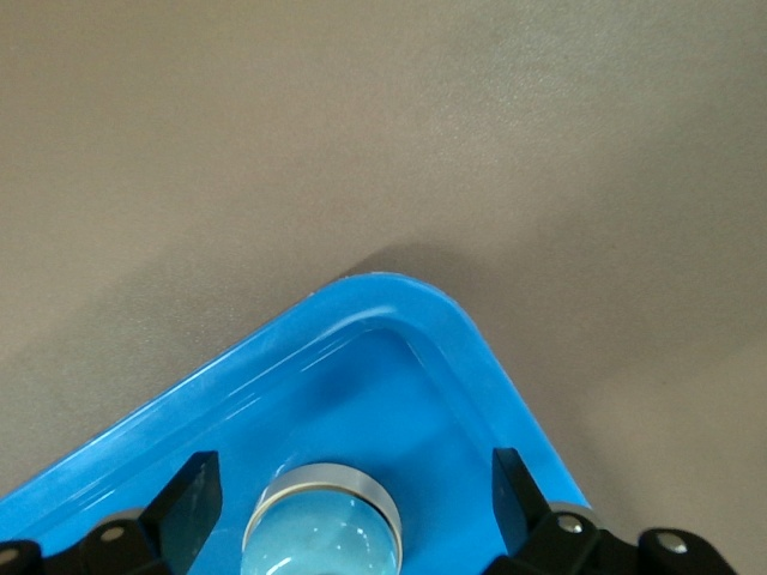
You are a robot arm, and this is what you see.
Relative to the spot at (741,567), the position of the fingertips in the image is higher.
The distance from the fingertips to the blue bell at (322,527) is 0.025 metres.
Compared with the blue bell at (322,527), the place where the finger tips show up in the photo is higher.
